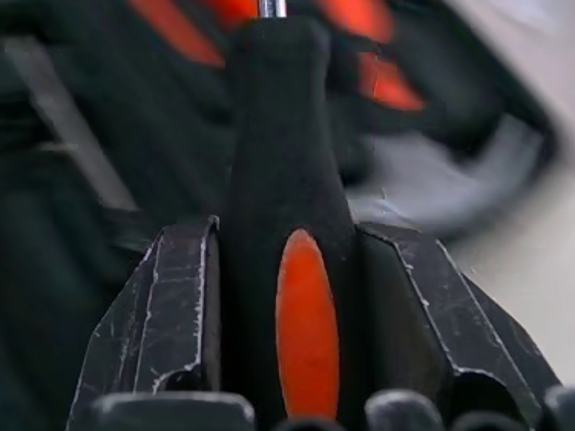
lens-to-orange-and-black screwdriver @ (281,163) distance: 9.6cm.
camera range to the point at (246,114): 10.2cm.
measured depth of the point at (387,200): 19.8cm.
sensor-to-point at (37,109) distance: 17.9cm.
the point at (462,105) depth (from camera): 23.8cm.
